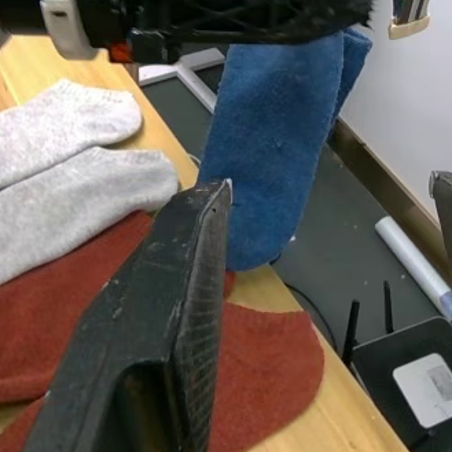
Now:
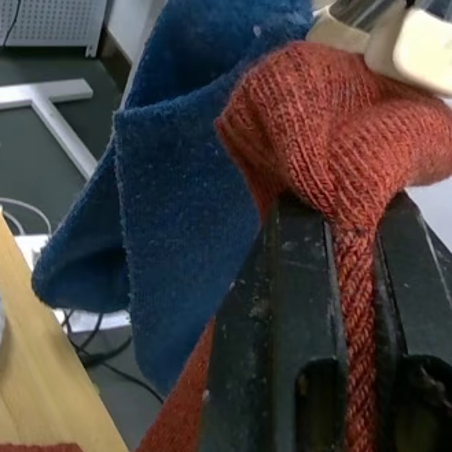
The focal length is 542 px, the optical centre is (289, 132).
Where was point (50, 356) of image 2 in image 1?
hidden
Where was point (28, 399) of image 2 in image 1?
hidden
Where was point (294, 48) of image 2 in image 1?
moved
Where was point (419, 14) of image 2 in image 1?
moved
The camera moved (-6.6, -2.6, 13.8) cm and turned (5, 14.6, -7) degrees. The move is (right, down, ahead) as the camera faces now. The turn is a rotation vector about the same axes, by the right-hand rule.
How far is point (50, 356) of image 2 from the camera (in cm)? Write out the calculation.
In image 1: hidden, so can't triangulate
Depth ≈ 22.0 cm
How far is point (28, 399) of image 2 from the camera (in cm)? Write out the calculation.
In image 1: hidden, so can't triangulate
Depth ≈ 20.4 cm
